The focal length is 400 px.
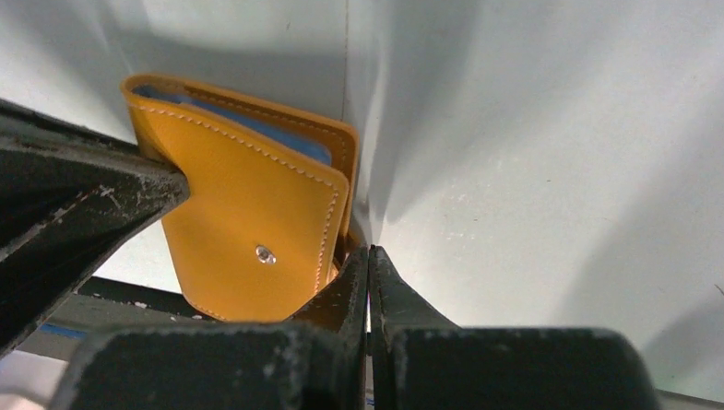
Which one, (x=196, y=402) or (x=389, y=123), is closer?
(x=196, y=402)

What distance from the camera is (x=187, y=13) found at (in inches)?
4.45

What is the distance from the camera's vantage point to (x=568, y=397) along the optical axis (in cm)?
3.0

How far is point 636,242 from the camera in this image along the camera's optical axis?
5.37 inches

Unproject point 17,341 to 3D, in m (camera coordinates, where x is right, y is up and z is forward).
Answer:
(-0.090, -0.036, 0.104)

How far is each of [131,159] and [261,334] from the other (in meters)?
0.110

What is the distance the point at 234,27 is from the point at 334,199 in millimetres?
56

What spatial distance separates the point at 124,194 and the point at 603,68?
142mm

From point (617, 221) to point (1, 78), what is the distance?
0.727ft

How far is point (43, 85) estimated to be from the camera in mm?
141

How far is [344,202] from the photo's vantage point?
0.117 m

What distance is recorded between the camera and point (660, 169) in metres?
0.117

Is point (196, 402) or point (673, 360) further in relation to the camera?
point (673, 360)

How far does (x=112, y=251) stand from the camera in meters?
0.128

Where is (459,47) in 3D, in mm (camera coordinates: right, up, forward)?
(26, 42, 105)

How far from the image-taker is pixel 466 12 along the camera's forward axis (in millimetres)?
99

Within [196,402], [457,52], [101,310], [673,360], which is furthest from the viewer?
[101,310]

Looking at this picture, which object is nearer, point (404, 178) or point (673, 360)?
point (404, 178)

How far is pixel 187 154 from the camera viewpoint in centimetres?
13.2

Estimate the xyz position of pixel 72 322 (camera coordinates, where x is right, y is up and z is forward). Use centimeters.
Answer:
(-20.3, -8.2, 27.8)

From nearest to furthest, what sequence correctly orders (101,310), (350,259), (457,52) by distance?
(457,52), (350,259), (101,310)

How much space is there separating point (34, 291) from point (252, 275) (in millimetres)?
69

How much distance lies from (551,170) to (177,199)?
0.128 metres
